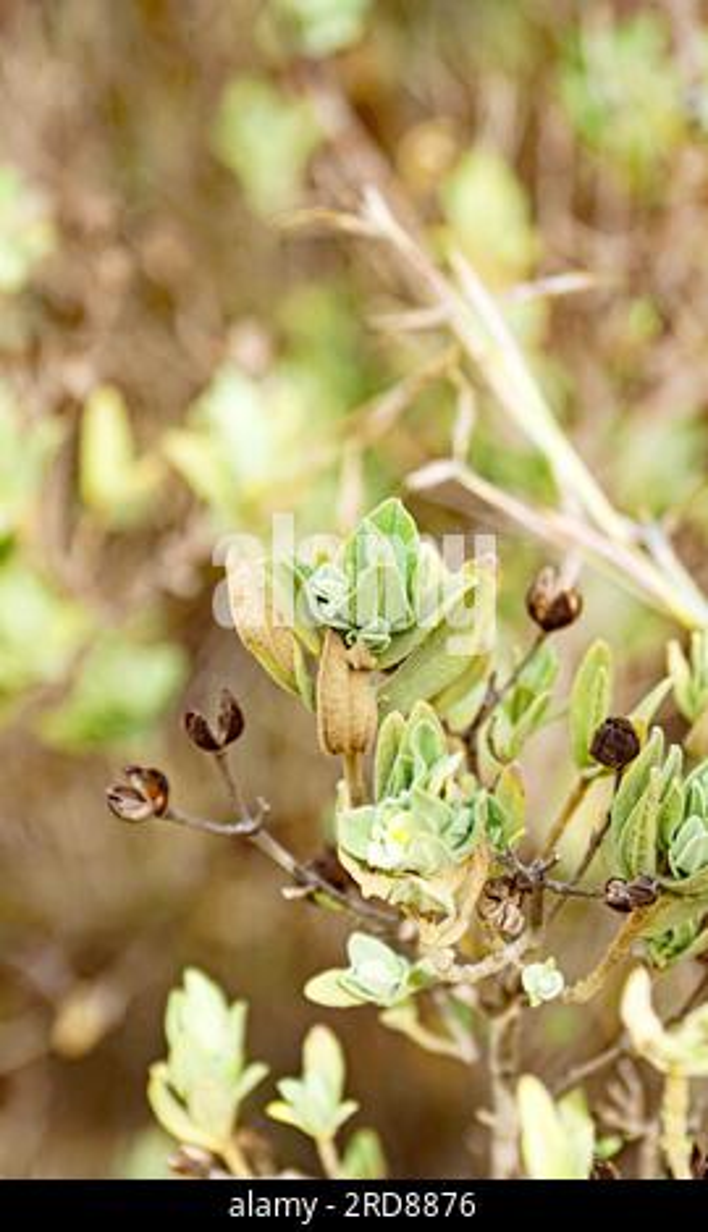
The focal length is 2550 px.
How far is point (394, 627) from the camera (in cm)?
35.3
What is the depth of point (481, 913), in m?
0.35
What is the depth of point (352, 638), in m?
0.35
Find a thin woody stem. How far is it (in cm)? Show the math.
Pixel: (284, 863)
Edge pixels: (171, 808), (394, 926)
Span in pixels = √((394 − 171)² + (926 − 808)²) = 252 px
True span ≈ 3.7 cm
Distance from the camera = focal length × true span / span in pixels = 2550 × 3.7 / 252 = 37.4 cm
